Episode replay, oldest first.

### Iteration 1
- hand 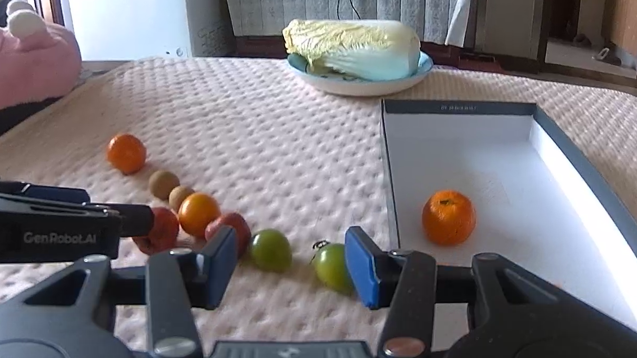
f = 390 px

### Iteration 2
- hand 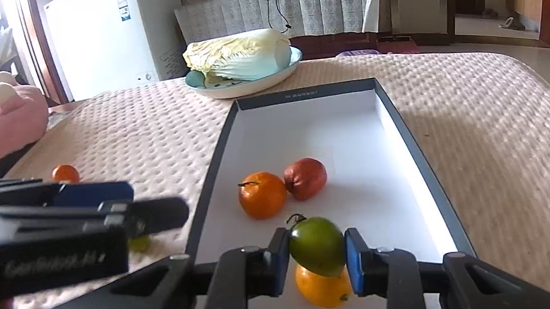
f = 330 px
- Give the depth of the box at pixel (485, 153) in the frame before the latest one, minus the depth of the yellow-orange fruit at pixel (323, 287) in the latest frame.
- 6.8 inches
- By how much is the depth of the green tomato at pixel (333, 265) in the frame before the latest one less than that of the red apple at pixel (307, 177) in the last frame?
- 1.6 inches
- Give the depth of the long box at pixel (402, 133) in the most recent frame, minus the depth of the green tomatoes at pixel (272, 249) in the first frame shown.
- 1.9 inches
